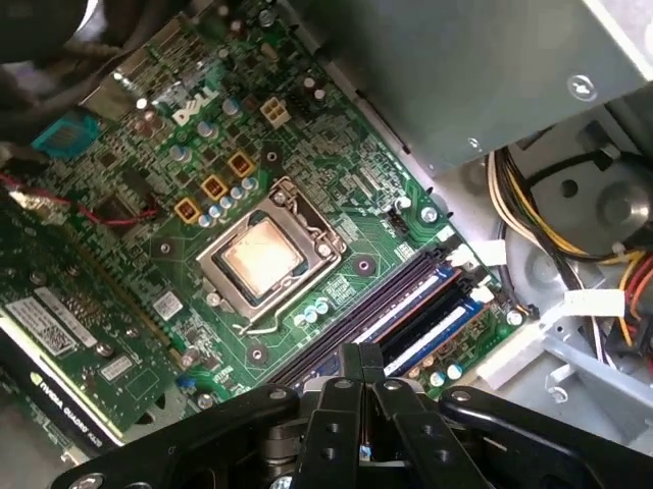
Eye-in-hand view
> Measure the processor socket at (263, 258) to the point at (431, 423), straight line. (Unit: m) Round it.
My estimate is 0.13 metres.
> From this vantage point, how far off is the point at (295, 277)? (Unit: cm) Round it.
Close to 21 centimetres.
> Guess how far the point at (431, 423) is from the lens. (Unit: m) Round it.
About 0.09 metres from the camera.
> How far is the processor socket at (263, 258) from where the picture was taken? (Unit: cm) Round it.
The processor socket at (263, 258) sits about 21 centimetres away.
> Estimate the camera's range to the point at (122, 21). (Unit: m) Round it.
Around 0.14 metres.
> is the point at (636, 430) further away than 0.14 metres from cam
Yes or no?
Yes
